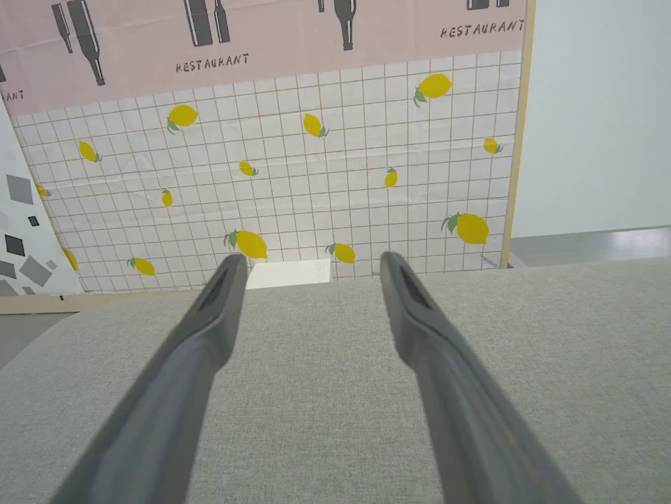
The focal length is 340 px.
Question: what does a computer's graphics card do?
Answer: it handles the work of drawing images and video for the screen.

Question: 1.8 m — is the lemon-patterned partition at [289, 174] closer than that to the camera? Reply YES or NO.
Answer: YES

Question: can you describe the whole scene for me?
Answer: two dark, blurry gripper fingers reach out over a flat grey surface. behind it stands a backdrop with lemons on a white grid and a band with bottle drawings and lettering above. a plain pale wall shows on the right.

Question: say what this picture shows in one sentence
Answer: a gripper's two fingers are held over a mostly empty grey surface in front of a decorated, lemon-print backdrop.

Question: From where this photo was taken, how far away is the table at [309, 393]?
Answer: ~0.266 m

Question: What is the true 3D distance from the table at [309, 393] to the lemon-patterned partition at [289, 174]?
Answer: ~0.674 m

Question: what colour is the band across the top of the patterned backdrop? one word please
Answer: pink

